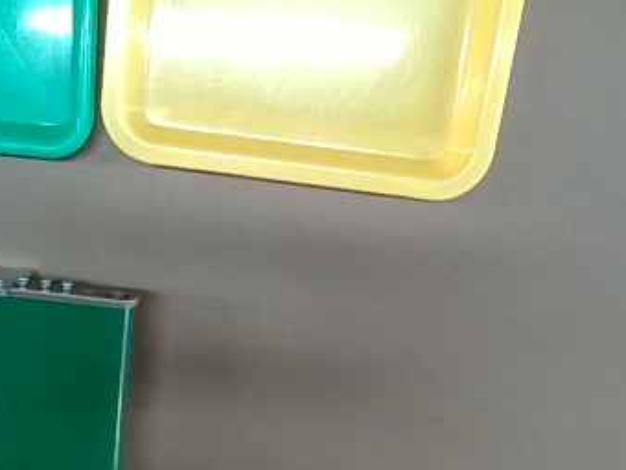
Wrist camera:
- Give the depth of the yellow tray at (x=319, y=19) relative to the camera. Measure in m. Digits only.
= 0.500
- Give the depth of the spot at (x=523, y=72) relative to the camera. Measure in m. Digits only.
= 0.517
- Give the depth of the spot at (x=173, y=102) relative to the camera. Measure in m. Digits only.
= 0.500
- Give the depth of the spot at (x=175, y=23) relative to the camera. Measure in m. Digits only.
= 0.492
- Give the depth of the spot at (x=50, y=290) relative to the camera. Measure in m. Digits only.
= 0.452
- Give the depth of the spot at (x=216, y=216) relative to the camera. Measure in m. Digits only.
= 0.515
